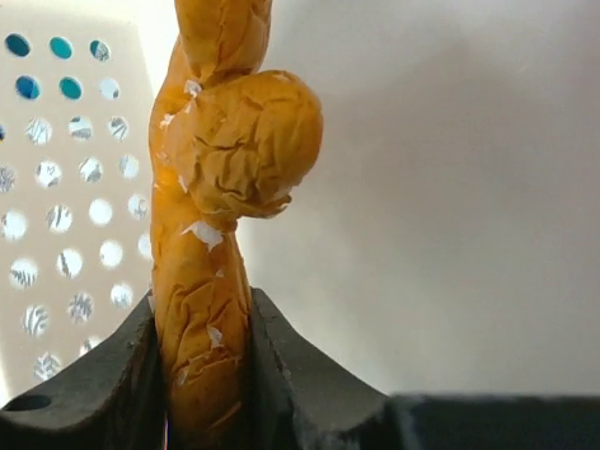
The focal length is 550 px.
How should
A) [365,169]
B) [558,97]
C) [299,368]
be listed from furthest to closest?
[365,169], [558,97], [299,368]

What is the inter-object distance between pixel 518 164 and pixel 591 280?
30 millimetres

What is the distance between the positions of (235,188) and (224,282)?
19 mm

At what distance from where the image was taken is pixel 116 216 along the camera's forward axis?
18.4cm

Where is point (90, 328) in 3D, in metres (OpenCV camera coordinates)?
(-0.068, 0.033, 0.169)

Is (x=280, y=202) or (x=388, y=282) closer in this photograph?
(x=280, y=202)

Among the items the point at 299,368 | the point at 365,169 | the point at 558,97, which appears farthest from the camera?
the point at 365,169

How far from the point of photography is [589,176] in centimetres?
13.0

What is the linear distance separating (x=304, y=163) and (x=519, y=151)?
0.07m

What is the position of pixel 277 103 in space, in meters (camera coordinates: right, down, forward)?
(-0.004, -0.020, 0.091)

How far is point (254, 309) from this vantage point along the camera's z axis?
0.403ft

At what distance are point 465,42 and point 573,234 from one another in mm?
51

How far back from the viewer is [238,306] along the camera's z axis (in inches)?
4.09

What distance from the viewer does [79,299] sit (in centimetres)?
16.8

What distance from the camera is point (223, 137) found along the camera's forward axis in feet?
0.30

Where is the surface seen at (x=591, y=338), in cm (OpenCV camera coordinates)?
(6.4, 2.6, 13.4)

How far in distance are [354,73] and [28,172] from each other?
0.10 meters

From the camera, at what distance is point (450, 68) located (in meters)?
0.14

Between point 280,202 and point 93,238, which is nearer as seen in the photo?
point 280,202

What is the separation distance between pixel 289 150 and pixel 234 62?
0.066 feet

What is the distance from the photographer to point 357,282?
16.7cm

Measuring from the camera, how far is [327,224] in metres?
0.17

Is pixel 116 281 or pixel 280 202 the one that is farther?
pixel 116 281
